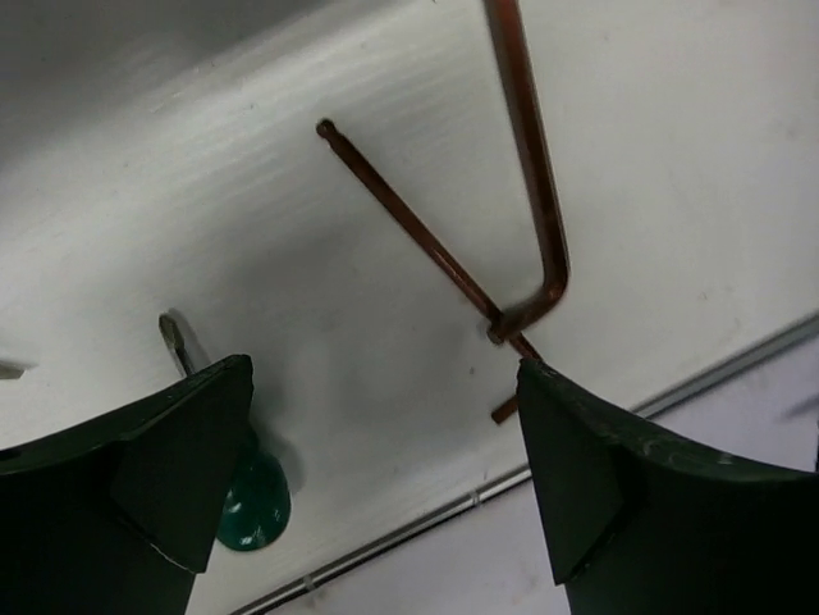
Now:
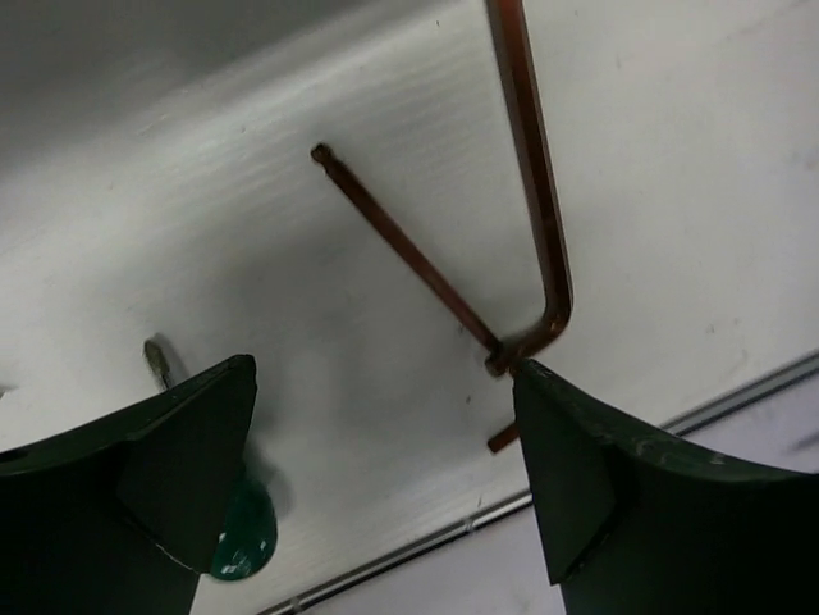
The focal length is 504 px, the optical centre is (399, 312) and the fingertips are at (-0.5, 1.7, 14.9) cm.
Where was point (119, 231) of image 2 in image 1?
[133, 209]
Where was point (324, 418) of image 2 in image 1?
[332, 397]
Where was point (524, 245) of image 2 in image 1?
[521, 217]
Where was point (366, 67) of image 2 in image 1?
[367, 44]
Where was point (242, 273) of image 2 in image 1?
[252, 248]
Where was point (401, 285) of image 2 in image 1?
[404, 256]
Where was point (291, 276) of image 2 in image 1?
[299, 250]
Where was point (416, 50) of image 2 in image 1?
[414, 27]
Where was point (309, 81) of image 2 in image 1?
[313, 58]
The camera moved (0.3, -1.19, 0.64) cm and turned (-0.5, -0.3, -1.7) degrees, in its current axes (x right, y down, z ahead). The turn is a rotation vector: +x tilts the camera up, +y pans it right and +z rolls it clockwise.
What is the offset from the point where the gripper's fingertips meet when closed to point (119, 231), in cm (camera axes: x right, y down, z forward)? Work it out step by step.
In image 1: (133, 209)
Lens distortion: small
With the camera's turn undone = (133, 209) rotated by (0.5, 0.3, 1.7) degrees = (139, 197)
Disparity in y = 197 − 231 = -34 px
Pixels from centre = 197 − 312 = -115 px
Depth = (focal length × move down − pixels from centre × move ahead) ÷ disparity = (504 × (-1.19) − (-115) × 0.64) ÷ (-34) = (-599.76 − (-73.6)) ÷ (-34) = -526.16 ÷ (-34) = 15.5 cm
Right of the camera = (x − centre x) × depth ÷ focal length = (119 − 399) × 15.5 ÷ 504 = -8.6 cm
Down from the camera = (y − centre y) × depth ÷ focal length = (231 − 312) × 15.5 ÷ 504 = -2.5 cm
From the fingertips = (right, down, depth) − fingertips = (-8.6, -2.5, 15.5) − (-0.5, 1.7, 14.9) = (-8.1, -4.2, 0.6) cm
Between the fingers? no
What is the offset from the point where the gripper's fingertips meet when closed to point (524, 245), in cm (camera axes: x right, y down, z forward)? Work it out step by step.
In image 1: (521, 217)
Lens distortion: small
With the camera's turn undone = (521, 217) rotated by (0.5, 0.3, 1.7) degrees = (527, 216)
Disparity in y = 216 − 245 = -29 px
Pixels from centre = 216 − 312 = -96 px
Depth = (focal length × move down − pixels from centre × move ahead) ÷ disparity = (504 × (-1.19) − (-96) × 0.64) ÷ (-29) = (-599.76 − (-61.44)) ÷ (-29) = -538.32 ÷ (-29) = 18.6 cm
Right of the camera = (x − centre x) × depth ÷ focal length = (524 − 399) × 18.6 ÷ 504 = 4.6 cm
Down from the camera = (y − centre y) × depth ÷ focal length = (245 − 312) × 18.6 ÷ 504 = -2.5 cm
From the fingertips = (right, down, depth) − fingertips = (4.6, -2.5, 18.6) − (-0.5, 1.7, 14.9) = (5.1, -4.2, 3.7) cm
Between the fingers? no
